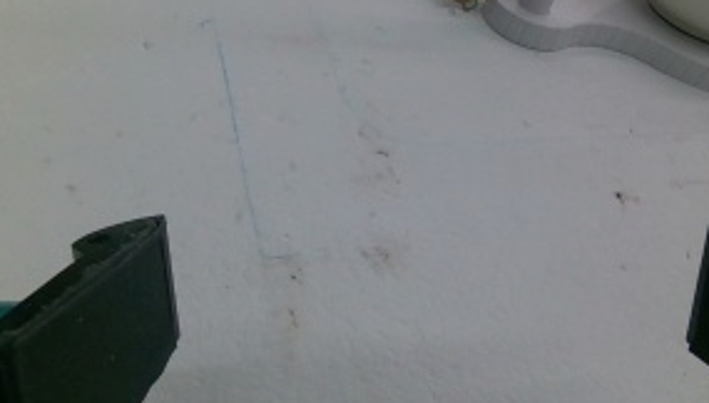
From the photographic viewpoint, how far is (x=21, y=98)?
220mm

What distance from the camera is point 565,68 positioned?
1.038ft

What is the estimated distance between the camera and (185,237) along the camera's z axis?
0.628 feet

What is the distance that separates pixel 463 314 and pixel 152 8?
0.697ft

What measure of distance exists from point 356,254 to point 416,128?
0.08 m

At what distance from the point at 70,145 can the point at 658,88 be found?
0.32 m

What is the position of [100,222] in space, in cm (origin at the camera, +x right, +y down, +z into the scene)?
(-8.7, 0.7, 18.9)

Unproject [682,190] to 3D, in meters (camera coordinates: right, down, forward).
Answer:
(0.165, -0.006, 0.262)

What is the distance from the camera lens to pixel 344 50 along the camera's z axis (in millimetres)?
283

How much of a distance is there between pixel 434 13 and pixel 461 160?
4.96 inches

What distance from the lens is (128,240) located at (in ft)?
0.27

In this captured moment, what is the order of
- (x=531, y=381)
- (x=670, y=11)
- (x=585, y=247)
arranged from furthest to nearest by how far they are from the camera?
(x=670, y=11), (x=585, y=247), (x=531, y=381)

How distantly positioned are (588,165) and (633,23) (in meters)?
0.14

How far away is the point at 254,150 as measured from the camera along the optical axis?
225mm

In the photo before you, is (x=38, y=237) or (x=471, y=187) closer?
(x=38, y=237)

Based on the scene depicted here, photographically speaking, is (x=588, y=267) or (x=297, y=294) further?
(x=588, y=267)

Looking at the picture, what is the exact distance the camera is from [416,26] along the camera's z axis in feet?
1.03

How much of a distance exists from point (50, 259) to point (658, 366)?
0.702 feet

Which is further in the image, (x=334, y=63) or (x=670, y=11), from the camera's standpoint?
(x=670, y=11)

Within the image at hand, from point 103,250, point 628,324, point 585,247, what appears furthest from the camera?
point 585,247

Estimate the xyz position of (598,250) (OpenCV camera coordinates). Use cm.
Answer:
(10.4, 2.1, 22.5)

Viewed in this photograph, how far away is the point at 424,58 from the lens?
0.962ft

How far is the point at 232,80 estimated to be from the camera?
0.821 feet
